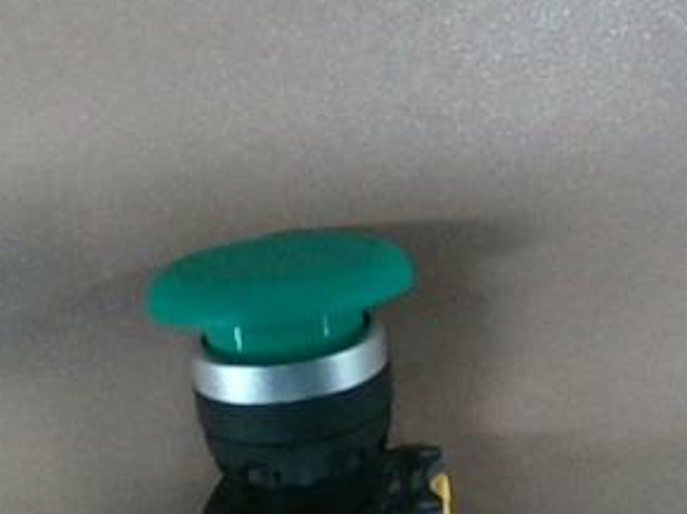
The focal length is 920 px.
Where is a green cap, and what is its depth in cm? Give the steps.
Location: (283, 297)
Endpoints: (162, 321), (413, 273)
Span in the image = sqrt((413 - 162)**2 + (321 - 273)**2) = 256 px
Physical span ~ 3.7 cm
Distance = focal length * physical span / span in the image = 920 * 3.7 / 256 = 13.3 cm
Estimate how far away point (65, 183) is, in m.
0.15
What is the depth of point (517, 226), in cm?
14.8
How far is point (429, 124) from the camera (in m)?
0.15
